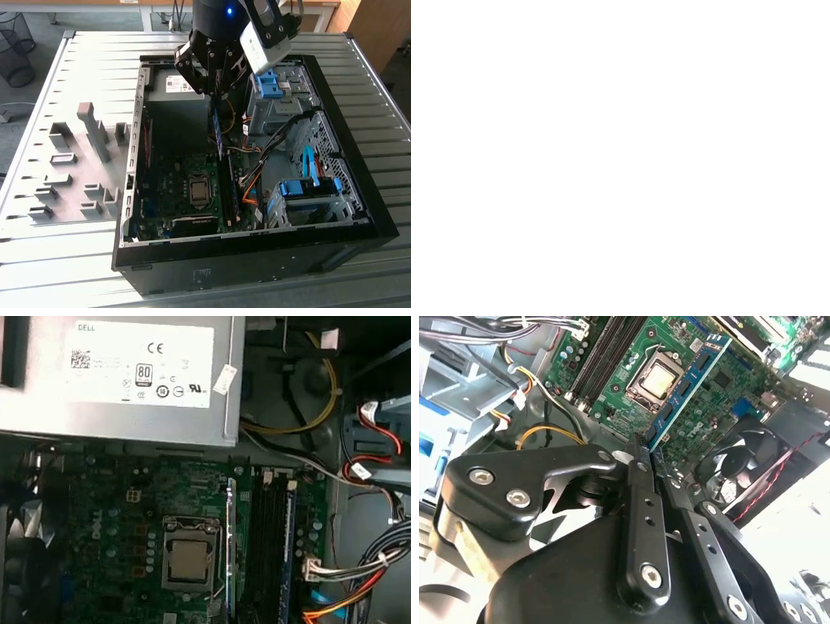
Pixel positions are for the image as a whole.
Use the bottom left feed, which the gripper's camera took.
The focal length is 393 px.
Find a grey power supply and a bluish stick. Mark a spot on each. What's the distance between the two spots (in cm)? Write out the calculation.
Grey power supply: pixel (110, 360), depth ~ 20.6 cm
Bluish stick: pixel (292, 539), depth ~ 33.2 cm
Offset in the image plane ~ 17.1 cm
Depth offset = 33.2 - 20.6 = 12.6 cm
Straight-line distance = sqrt(offset in the image plane**2 + depth offset**2) = sqrt(17.1**2 + 12.6**2) = 21.2 cm
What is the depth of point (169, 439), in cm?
20.6
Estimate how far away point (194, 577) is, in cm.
34.3
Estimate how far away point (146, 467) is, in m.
0.348
